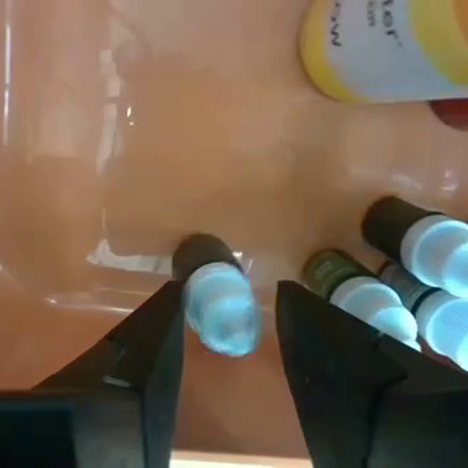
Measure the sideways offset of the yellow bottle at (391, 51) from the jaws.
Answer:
Right 2.5 centimeters
